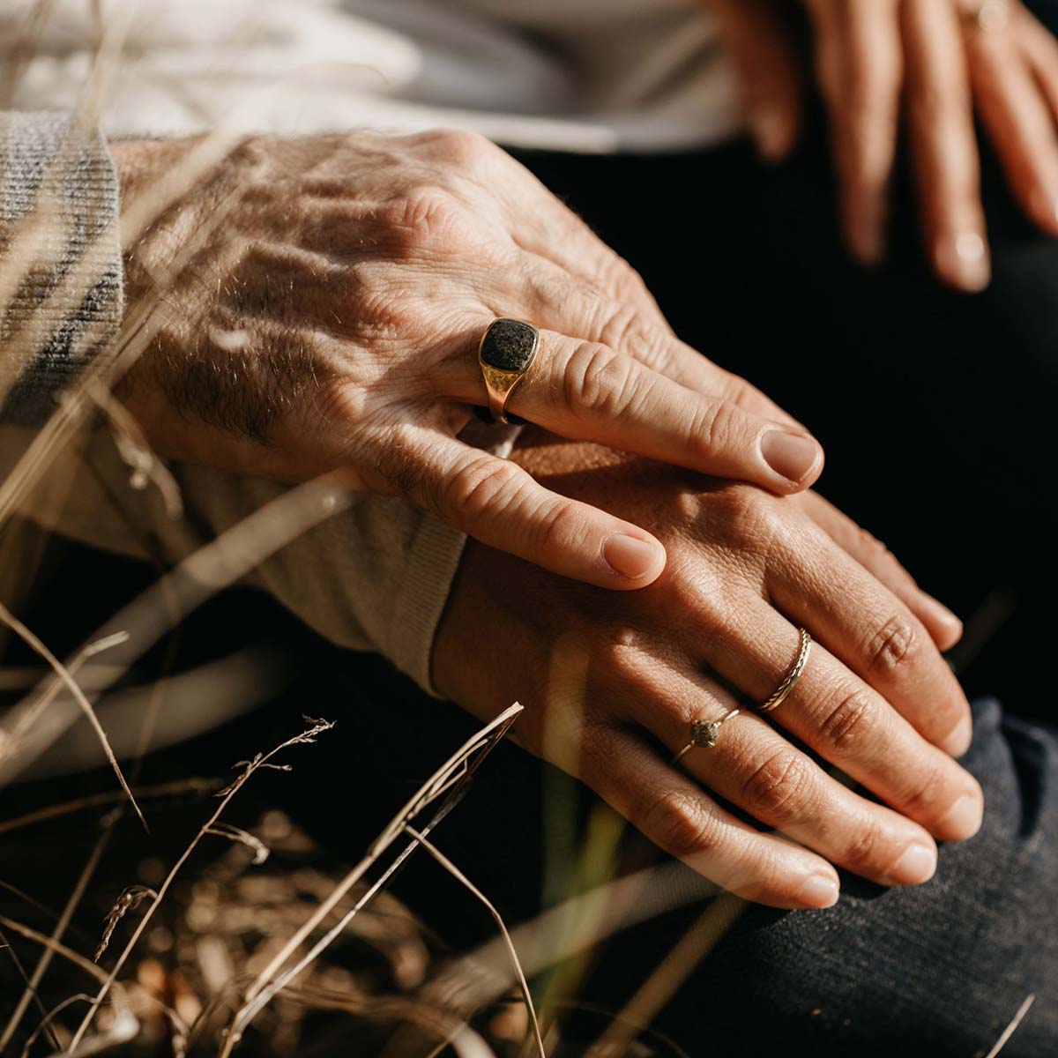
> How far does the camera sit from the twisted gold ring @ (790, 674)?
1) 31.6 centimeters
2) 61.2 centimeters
1
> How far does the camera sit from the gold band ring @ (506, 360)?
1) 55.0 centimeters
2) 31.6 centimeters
2
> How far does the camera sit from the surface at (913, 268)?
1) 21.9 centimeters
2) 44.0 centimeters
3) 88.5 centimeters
2
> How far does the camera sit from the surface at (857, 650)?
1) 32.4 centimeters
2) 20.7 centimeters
1
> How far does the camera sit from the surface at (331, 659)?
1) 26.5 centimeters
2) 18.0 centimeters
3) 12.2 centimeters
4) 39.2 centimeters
4
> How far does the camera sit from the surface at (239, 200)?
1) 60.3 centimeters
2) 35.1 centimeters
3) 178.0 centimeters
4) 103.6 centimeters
2
